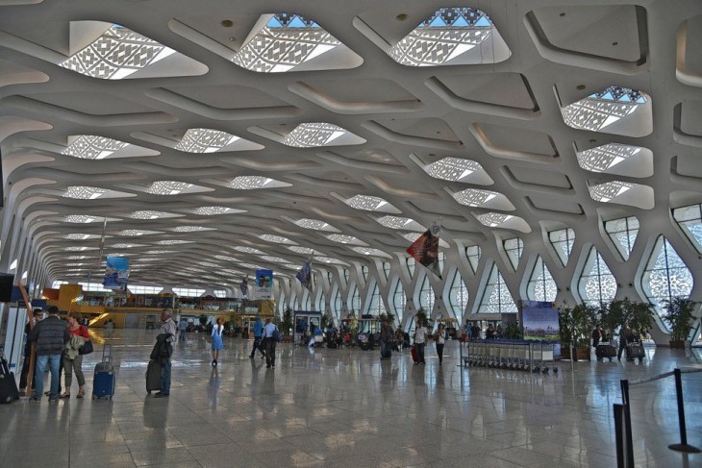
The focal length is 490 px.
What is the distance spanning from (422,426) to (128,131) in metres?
15.2

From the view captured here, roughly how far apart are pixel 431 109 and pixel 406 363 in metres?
8.05

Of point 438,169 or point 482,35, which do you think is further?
point 438,169

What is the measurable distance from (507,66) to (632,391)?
7.71m

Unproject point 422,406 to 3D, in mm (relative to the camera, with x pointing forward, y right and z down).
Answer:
(7461, 1080, 2611)

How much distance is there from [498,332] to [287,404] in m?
16.8

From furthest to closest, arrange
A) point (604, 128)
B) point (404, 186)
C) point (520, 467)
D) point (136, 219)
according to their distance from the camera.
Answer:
point (136, 219), point (404, 186), point (604, 128), point (520, 467)

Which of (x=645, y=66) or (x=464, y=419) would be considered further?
(x=645, y=66)

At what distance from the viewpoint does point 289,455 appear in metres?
4.75

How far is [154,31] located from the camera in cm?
1052

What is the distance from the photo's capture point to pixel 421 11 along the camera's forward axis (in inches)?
403

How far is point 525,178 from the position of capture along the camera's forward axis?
22922 millimetres

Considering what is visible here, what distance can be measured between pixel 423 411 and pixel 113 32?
11460 millimetres

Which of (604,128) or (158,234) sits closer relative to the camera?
(604,128)

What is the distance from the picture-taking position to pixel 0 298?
309 inches

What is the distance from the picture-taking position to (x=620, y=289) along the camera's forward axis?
26.2 metres

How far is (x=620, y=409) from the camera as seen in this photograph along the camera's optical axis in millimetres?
3771

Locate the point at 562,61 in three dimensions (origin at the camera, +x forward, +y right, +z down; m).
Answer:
(11.68, 4.98, -4.09)

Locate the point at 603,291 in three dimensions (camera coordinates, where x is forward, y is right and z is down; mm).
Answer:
(28438, 14511, 3317)

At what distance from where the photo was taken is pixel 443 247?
39.0m

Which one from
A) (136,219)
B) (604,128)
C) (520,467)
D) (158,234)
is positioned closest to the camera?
(520,467)

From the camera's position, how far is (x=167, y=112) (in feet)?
51.7

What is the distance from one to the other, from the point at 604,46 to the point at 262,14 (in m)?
8.07
